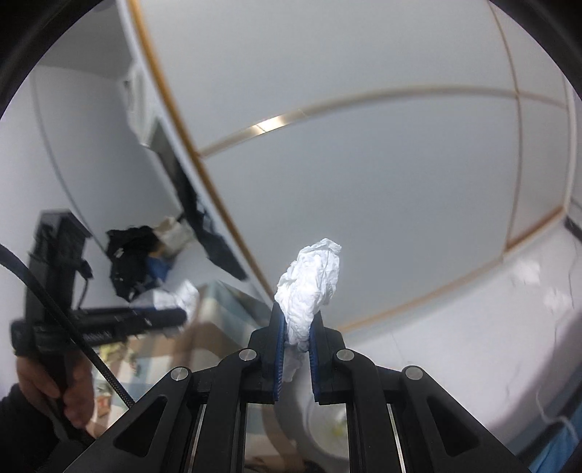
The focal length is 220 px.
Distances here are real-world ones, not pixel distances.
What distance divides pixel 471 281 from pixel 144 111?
109.0 cm

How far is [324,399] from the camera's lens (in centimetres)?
6.2

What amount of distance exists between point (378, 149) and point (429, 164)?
0.117 meters

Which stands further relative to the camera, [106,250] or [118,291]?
[106,250]

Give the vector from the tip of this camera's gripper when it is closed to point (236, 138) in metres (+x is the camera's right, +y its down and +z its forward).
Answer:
(-0.089, -0.204, 0.164)

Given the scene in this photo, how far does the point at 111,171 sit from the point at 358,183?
2.050m

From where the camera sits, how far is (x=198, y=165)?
30.9 centimetres

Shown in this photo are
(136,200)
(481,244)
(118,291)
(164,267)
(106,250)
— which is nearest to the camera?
(481,244)

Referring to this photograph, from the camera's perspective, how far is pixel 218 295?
0.448 metres

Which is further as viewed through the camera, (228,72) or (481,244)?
(481,244)

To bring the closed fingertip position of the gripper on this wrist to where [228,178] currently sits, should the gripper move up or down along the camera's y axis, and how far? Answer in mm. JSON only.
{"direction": "up", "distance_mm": 152}

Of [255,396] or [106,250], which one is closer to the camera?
[255,396]

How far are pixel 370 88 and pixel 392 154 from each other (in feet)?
0.391

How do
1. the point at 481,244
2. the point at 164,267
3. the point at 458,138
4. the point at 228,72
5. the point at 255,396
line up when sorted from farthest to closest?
the point at 164,267 → the point at 481,244 → the point at 458,138 → the point at 228,72 → the point at 255,396

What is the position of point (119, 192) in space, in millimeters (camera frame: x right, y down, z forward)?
(-1524, -516, 1434)

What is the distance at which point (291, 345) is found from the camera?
10.5 centimetres

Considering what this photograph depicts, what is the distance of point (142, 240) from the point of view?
4.099 feet

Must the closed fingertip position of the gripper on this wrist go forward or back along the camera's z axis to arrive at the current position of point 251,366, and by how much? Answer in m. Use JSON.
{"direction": "back", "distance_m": 0.061}

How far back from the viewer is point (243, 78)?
24.0 centimetres

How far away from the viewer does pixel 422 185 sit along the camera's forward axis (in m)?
0.368

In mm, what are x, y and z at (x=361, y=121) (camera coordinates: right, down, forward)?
(100, -202, 295)

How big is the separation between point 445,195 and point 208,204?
1.510 ft

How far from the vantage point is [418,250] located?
0.465 meters

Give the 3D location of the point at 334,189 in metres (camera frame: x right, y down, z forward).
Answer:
(0.064, -0.104, 0.360)

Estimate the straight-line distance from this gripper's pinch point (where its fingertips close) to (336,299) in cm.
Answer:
41.2

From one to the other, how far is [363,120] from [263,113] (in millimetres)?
152

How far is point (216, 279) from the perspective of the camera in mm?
1241
